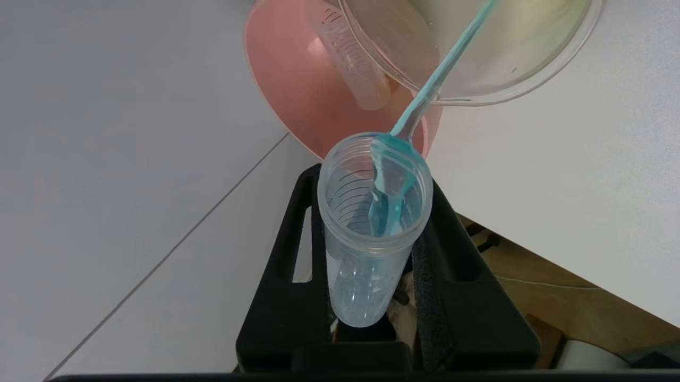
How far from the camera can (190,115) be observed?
1.009 ft

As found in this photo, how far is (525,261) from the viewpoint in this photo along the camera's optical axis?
1862 mm

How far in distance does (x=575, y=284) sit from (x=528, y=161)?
1.921 m

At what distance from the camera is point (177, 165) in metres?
0.320

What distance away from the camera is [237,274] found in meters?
0.495

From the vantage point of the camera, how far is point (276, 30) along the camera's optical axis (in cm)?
24.2

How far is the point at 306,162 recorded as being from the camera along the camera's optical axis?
0.521 meters

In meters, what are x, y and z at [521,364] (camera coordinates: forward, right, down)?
(0.064, 0.035, 0.033)

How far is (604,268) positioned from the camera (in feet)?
0.980

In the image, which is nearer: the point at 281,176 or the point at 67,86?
the point at 67,86

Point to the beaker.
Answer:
(494, 58)

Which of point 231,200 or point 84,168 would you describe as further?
point 231,200

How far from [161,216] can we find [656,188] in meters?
0.393

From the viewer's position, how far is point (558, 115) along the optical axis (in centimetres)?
22.2

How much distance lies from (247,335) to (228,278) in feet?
1.459

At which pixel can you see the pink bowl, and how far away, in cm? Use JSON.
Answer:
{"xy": [297, 79], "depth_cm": 28.4}

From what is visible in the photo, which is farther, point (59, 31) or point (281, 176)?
point (281, 176)

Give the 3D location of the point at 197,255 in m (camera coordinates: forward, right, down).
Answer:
(0.401, -0.163, 0.079)

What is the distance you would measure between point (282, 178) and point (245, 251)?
0.116 metres
